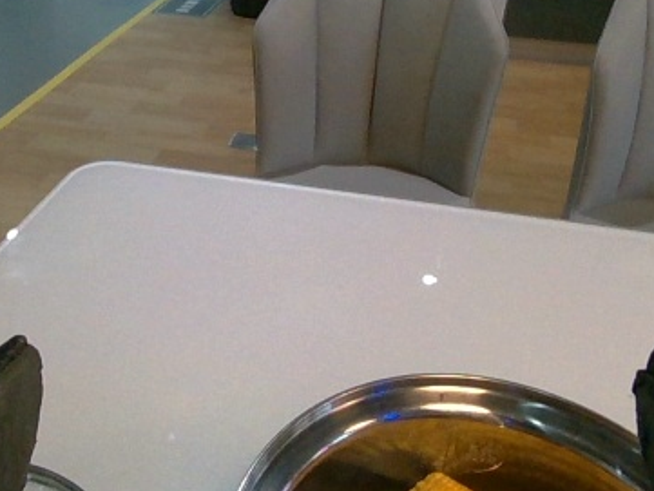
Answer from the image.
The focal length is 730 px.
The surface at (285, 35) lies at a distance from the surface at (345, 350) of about 89 cm.
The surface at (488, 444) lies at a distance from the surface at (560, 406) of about 4 cm.
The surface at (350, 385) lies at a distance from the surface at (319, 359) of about 4 cm.
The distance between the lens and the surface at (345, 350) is 63 cm.
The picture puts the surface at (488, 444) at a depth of 40 cm.
